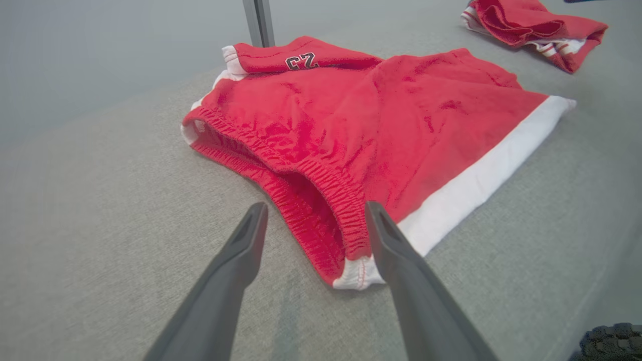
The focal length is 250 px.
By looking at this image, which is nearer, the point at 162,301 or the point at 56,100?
the point at 162,301

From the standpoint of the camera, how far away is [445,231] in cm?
17.0

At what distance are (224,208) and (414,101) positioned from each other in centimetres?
20.5

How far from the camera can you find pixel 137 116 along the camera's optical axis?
0.886ft

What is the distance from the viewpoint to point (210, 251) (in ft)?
0.52

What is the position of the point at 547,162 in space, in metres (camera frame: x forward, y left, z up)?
(0.211, -0.201, 0.025)

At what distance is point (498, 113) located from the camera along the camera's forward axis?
229 millimetres

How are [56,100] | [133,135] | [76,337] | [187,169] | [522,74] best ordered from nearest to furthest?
[76,337]
[187,169]
[133,135]
[522,74]
[56,100]

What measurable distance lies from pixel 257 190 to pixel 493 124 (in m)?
0.22

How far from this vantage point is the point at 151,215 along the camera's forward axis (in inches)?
6.96

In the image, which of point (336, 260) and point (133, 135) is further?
point (133, 135)

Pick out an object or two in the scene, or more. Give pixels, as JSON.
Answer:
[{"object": "elastic waistband", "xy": [311, 185]}]

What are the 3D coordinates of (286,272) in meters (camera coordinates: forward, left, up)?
(0.153, 0.021, -0.051)

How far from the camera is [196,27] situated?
0.54m

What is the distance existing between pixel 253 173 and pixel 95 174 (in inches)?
5.72

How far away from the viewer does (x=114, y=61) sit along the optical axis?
484mm

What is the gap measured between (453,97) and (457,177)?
0.09 m

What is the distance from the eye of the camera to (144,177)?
0.660 ft
